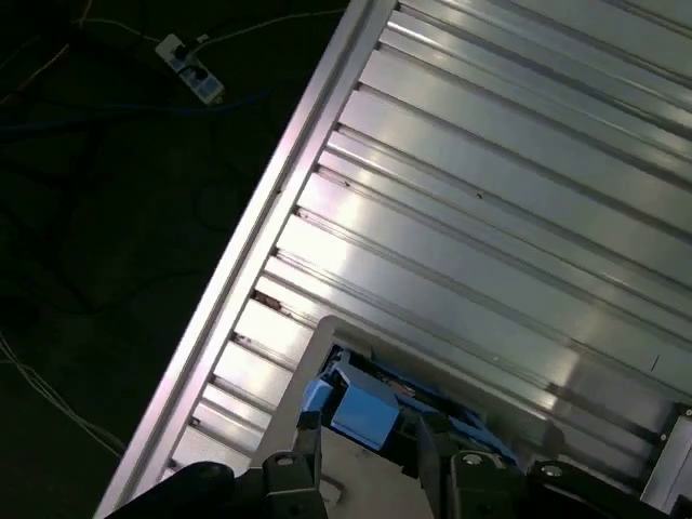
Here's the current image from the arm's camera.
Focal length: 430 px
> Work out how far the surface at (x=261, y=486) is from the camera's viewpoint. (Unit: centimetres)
It's 11.3 cm away.
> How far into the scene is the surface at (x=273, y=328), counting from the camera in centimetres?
36.1 cm, roughly.
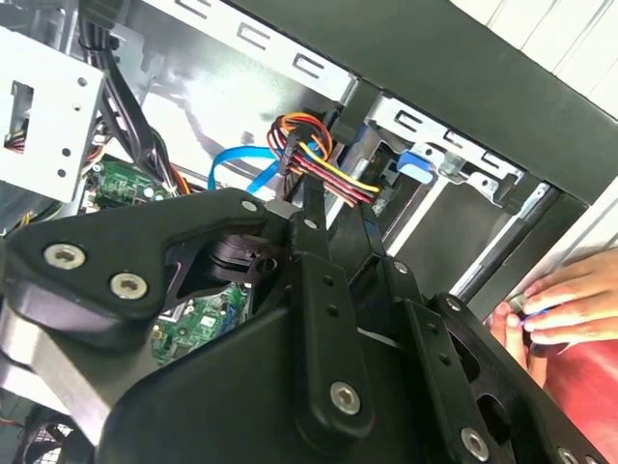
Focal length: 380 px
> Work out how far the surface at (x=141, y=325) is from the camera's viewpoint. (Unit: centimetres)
It's 6.7 cm away.
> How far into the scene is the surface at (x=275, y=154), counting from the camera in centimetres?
19.6 cm, roughly.
